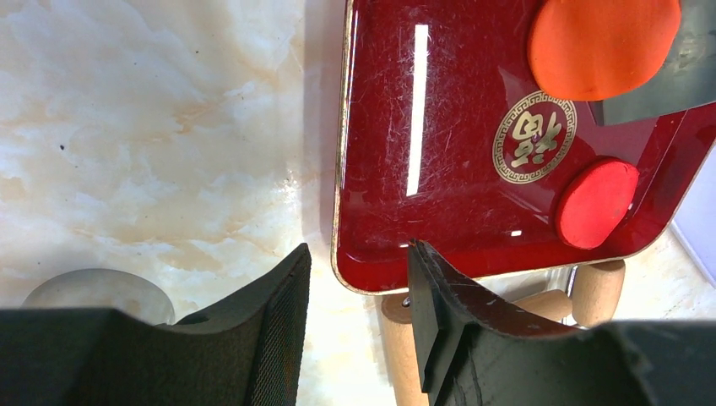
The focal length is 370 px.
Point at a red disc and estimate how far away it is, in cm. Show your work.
Position in the image: (598, 196)
Opposite edges: (567, 243), (622, 162)
Apparent span = √((622 - 567)² + (243 - 162)²) = 98 px
Actual span ≈ 6.2 cm
Distance = focal length · actual span / apparent span = 370 · 6.2 / 98 = 23.4 cm
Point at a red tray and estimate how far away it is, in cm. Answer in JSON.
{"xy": [441, 90], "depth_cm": 17.6}
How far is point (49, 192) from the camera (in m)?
0.15
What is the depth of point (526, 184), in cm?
22.2
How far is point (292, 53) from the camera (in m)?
0.15
